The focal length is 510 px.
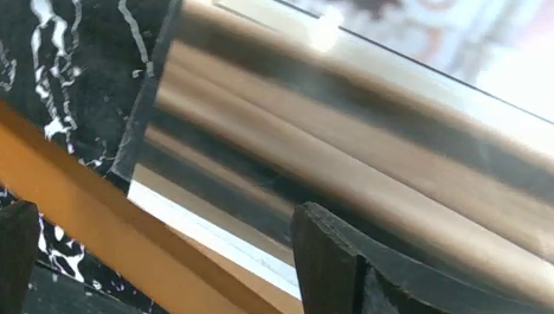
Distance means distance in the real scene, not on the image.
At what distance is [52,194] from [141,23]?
0.09 m

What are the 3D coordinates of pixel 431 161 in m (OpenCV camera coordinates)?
(0.059, 0.002, 0.213)

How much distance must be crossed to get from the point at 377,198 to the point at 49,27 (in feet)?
0.57

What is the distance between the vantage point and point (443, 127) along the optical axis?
206 millimetres

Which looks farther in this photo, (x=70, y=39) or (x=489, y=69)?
(x=70, y=39)

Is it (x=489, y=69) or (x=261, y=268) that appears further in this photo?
(x=261, y=268)

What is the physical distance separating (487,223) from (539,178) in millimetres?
26

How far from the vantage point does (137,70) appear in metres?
0.24

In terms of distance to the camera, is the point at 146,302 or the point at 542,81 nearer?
the point at 542,81

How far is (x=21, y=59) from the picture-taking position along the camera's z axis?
252mm

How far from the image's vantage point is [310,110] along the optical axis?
217 millimetres

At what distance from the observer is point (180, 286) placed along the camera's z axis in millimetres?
173

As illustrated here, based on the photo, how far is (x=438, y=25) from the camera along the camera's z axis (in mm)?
190

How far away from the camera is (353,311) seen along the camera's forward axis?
0.340ft

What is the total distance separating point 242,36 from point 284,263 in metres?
0.11

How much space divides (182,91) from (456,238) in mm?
131

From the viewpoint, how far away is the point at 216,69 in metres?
0.22

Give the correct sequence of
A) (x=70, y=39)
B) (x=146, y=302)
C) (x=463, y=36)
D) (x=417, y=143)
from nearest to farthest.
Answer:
(x=463, y=36), (x=417, y=143), (x=70, y=39), (x=146, y=302)

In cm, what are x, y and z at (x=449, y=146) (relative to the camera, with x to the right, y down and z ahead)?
(6.4, -0.4, 20.9)

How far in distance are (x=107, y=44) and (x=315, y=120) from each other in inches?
4.10

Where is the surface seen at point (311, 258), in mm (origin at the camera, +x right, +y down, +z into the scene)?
(8, 26, 134)

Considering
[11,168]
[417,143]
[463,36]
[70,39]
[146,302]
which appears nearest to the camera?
[11,168]

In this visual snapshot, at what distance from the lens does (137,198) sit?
0.868ft
